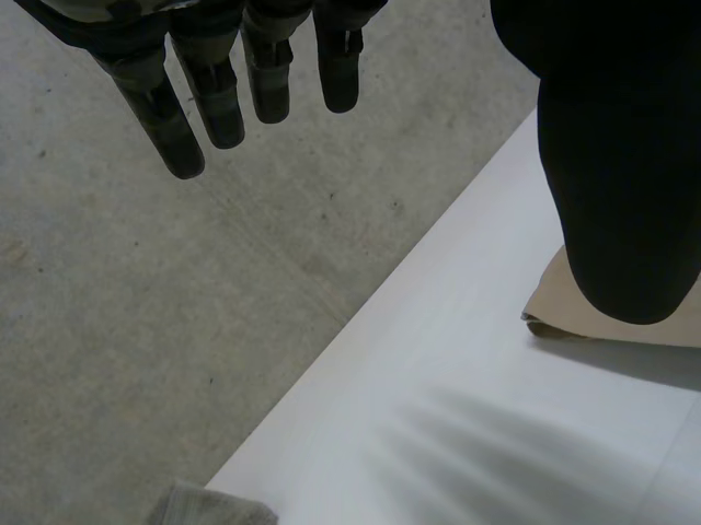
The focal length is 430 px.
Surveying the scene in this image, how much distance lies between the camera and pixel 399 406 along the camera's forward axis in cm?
38.8

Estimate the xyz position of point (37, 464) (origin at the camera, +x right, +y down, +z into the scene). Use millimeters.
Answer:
(-414, 262, 563)

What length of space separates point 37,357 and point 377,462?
49.5 centimetres

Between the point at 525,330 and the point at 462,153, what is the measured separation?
56.1cm

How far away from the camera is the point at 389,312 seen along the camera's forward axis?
60.3 cm

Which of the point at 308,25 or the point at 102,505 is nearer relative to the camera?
the point at 102,505

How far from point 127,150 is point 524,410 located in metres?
0.62

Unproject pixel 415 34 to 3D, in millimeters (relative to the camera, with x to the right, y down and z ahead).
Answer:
(121, -438, 806)

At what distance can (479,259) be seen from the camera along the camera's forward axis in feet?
1.66

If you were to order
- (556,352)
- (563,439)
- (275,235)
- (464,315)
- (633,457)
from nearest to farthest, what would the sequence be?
(633,457) → (563,439) → (556,352) → (464,315) → (275,235)

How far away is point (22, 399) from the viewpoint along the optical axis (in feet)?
1.84

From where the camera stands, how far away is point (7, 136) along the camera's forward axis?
576 millimetres

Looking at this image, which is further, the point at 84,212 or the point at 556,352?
the point at 84,212

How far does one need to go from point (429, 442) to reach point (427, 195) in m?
0.55

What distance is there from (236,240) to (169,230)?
0.10 meters

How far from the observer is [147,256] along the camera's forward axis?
2.049 ft

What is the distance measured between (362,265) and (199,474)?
1.335 ft

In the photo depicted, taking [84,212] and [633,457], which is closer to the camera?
[633,457]

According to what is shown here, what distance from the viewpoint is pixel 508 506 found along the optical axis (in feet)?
0.76

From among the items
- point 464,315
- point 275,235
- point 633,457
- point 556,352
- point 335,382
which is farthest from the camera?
point 275,235

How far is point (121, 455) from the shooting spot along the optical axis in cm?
59.6

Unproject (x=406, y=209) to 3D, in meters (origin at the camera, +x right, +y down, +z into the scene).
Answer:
(0.099, -0.102, 0.775)

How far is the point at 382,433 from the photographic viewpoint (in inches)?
14.70
